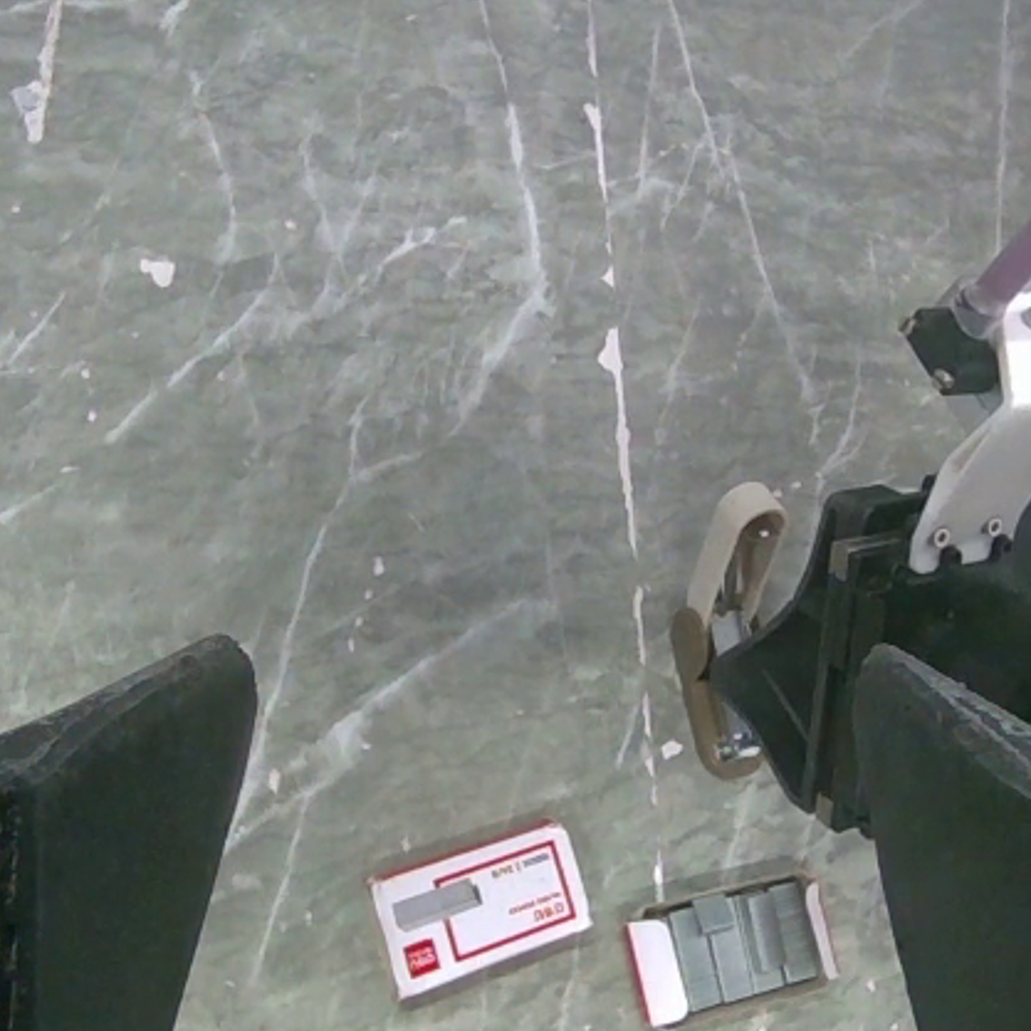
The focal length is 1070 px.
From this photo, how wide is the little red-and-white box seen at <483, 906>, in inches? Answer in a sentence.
The little red-and-white box seen at <483, 906> measures 1.6 inches across.
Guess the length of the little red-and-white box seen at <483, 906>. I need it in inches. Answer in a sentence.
End to end, the little red-and-white box seen at <483, 906> spans about 2.6 inches.
